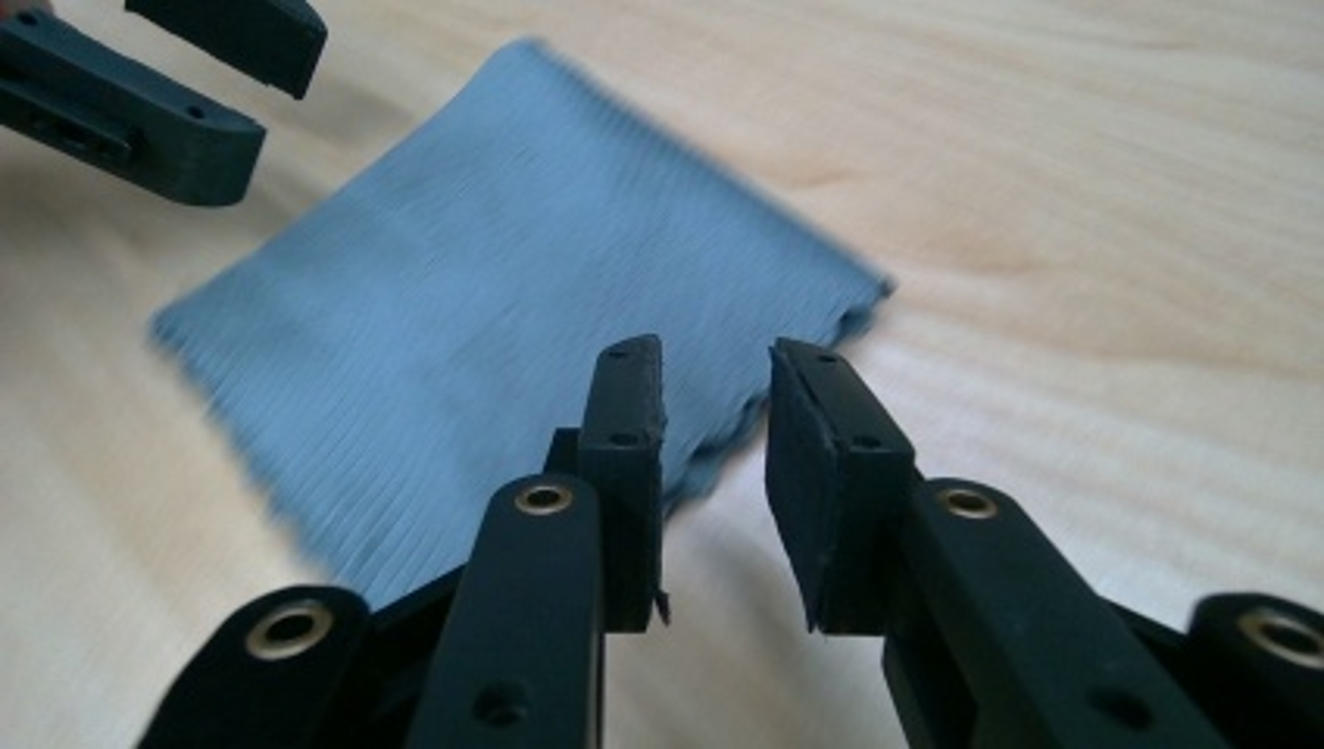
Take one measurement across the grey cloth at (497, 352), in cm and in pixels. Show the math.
Physical span ~ 12.7 cm
Endpoints: (287, 514), (727, 175)
Span in the image = sqrt((727 - 287)**2 + (514 - 175)**2) = 555 px
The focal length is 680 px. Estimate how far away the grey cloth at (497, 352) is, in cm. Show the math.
Distance from the camera = focal length * physical span / span in the image = 680 * 12.7 / 555 = 15.6 cm
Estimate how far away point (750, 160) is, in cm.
18.1
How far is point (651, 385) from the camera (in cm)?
8.6
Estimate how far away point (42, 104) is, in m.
0.125
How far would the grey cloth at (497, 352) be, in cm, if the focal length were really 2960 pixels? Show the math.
Distance from the camera = focal length * physical span / span in the image = 2960 * 12.7 / 555 = 67.7 cm
